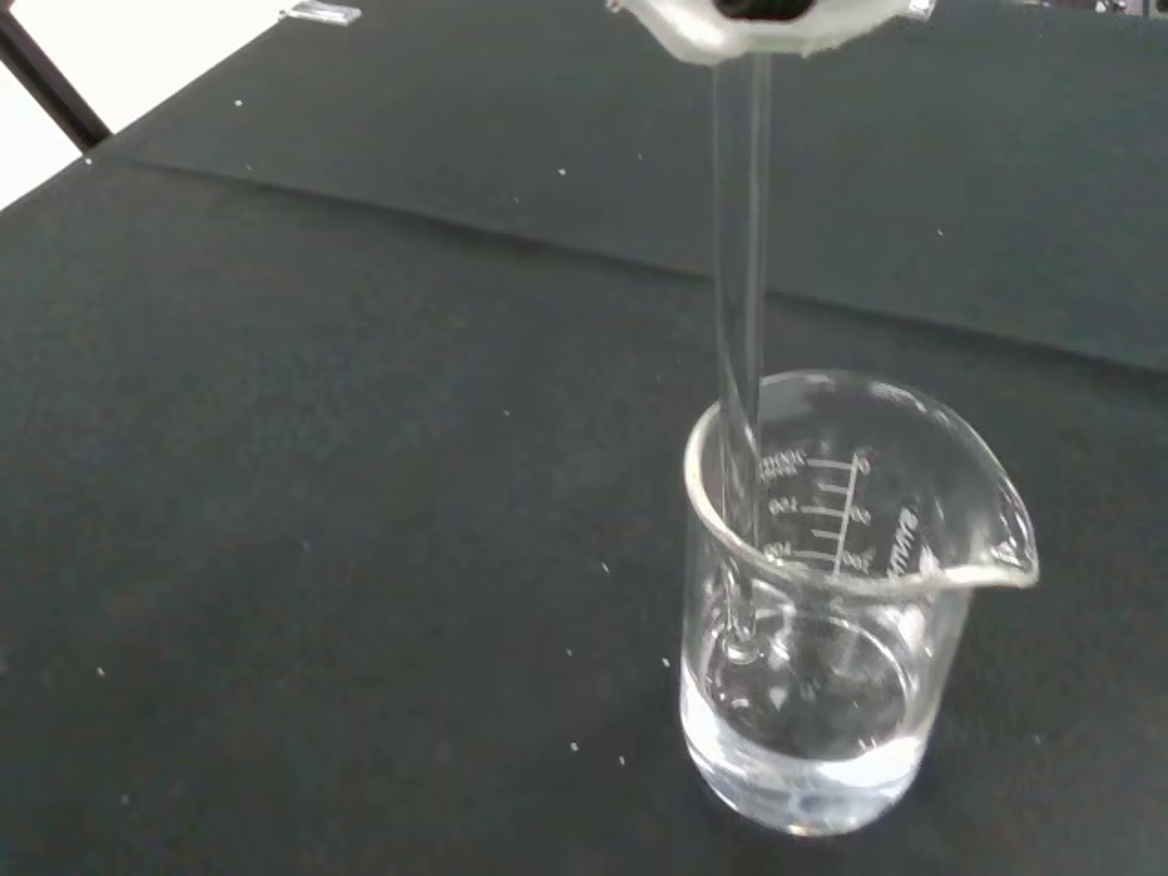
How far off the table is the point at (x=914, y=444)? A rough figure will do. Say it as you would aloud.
Eighty-three millimetres
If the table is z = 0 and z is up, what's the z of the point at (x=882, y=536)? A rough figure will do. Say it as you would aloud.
Fifty millimetres
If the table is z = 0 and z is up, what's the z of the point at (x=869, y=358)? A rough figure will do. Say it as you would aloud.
Zero millimetres
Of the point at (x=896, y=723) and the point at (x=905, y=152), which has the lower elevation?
The point at (x=905, y=152)
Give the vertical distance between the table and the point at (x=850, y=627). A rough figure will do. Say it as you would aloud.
Fifty-four millimetres
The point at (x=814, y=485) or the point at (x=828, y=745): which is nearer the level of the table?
The point at (x=828, y=745)
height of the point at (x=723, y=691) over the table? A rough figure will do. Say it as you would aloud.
Thirty-four millimetres
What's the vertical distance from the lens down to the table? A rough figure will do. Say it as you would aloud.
Two hundred sixty-seven millimetres
